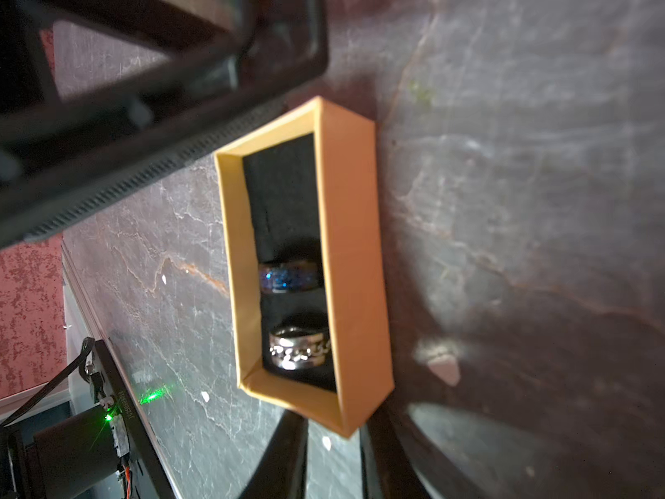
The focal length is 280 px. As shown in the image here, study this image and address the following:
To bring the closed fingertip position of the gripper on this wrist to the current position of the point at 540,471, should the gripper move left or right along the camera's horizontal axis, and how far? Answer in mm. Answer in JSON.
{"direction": "right", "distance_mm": 51}

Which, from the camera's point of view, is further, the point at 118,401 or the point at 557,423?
the point at 118,401

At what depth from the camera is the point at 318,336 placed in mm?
93

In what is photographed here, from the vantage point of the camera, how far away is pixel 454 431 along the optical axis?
8.1 cm

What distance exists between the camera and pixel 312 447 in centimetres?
12.0

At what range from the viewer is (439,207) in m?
0.076

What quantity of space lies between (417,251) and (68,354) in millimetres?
674

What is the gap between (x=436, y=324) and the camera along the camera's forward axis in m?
0.081

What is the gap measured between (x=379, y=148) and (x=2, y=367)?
0.677 meters

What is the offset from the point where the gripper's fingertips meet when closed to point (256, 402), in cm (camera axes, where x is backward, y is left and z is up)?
(-4.7, 3.8, -2.3)

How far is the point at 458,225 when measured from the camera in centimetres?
7.4

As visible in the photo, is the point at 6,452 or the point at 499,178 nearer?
the point at 499,178

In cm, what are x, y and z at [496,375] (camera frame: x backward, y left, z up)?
(-7.3, -4.2, -3.0)

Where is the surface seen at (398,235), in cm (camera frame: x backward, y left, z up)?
(-8.4, -2.0, 0.4)

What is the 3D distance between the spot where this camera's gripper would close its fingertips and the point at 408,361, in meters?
0.030

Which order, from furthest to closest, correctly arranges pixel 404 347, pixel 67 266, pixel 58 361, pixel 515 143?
pixel 58 361 > pixel 67 266 > pixel 404 347 > pixel 515 143

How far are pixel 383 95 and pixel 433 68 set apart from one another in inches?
0.58

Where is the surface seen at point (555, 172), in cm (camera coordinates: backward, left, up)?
(-6.0, -4.8, 1.5)

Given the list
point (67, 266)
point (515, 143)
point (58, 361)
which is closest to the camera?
point (515, 143)

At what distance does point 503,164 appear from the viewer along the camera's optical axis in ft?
0.217

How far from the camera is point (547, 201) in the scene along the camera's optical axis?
6.2 cm

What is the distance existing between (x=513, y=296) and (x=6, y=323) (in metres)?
0.654

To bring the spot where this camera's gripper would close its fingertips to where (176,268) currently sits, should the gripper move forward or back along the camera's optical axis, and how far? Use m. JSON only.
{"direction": "forward", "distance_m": 0.087}

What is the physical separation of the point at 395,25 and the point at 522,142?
0.150 feet

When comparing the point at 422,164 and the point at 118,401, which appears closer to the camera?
the point at 422,164

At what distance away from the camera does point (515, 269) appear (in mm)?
67
